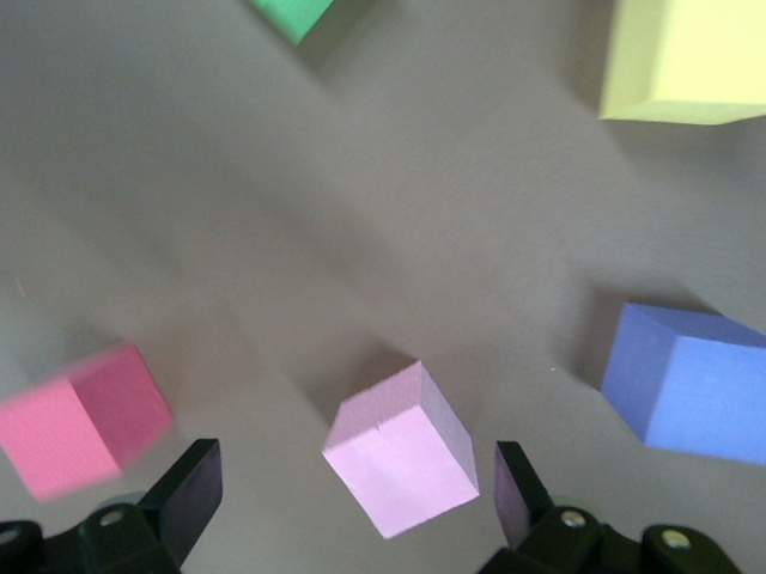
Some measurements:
Sideways bump of the yellow block seen at x=687, y=59 with the gripper: leading edge is left or right, camera view?
right

Drawing a vertical divider line midway between the pink block seen at x=397, y=445 and the table block seen at x=685, y=379, which side of it is the pink block seen at x=397, y=445 on, left or right?
left

Looking through the back of a transparency of this image, is the table block seen at x=685, y=379 on the left or right of the pink block seen at x=397, y=445?
left

If the yellow block seen at x=687, y=59 is the target, is a leftward correction in the camera view the wrong move?
yes

